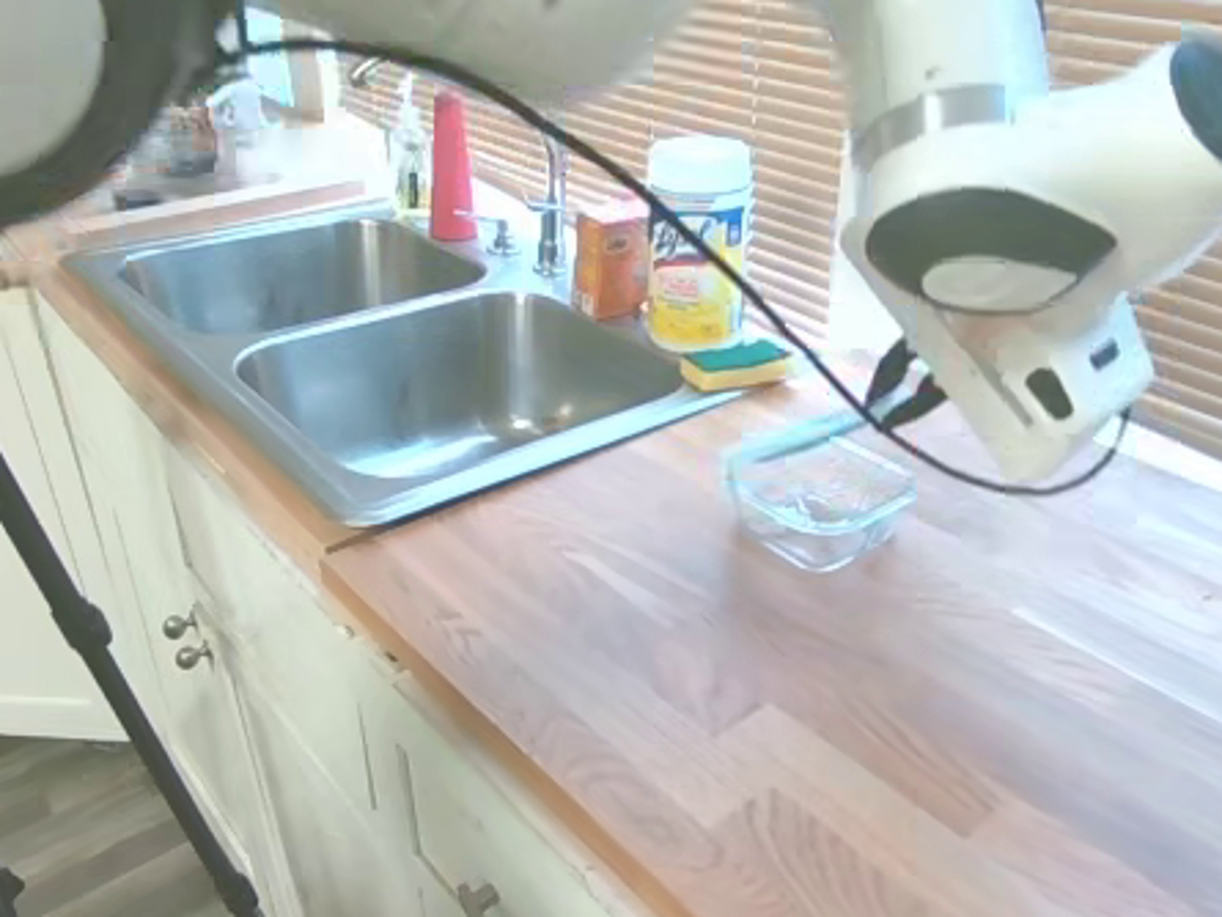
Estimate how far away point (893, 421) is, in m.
0.739
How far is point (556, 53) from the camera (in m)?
0.326
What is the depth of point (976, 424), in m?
0.659
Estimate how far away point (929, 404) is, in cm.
69.9
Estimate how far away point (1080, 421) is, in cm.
57.0
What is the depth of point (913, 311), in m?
0.659
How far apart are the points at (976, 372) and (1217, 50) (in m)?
0.222
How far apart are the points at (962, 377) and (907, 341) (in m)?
0.052
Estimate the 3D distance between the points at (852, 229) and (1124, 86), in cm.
23.2
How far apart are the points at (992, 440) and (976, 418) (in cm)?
1.6
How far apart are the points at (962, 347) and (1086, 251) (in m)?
0.172
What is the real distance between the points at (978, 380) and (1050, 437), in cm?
5.6
